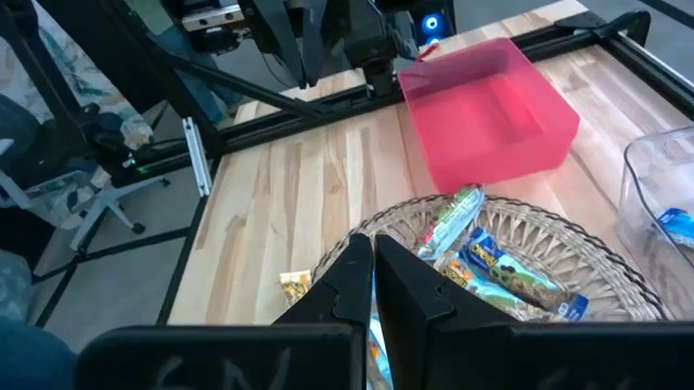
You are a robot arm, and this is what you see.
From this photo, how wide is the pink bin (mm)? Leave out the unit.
201
